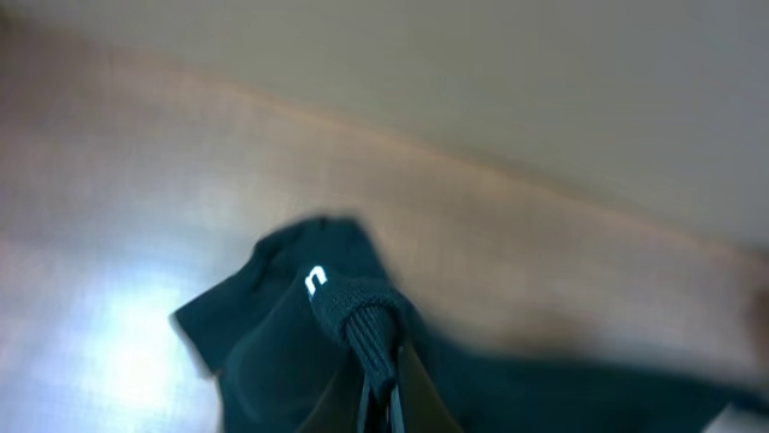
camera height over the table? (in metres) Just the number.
0.407

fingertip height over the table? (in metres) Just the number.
0.309

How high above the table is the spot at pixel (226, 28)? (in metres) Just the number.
0.094

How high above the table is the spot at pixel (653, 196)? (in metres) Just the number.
0.044

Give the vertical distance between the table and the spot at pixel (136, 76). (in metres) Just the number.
0.000

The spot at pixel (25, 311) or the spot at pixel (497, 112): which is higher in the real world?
spot at pixel (497, 112)

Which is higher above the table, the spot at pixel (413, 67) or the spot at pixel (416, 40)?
spot at pixel (416, 40)

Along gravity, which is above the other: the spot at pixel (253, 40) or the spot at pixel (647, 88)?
spot at pixel (647, 88)

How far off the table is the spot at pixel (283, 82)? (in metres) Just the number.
0.035

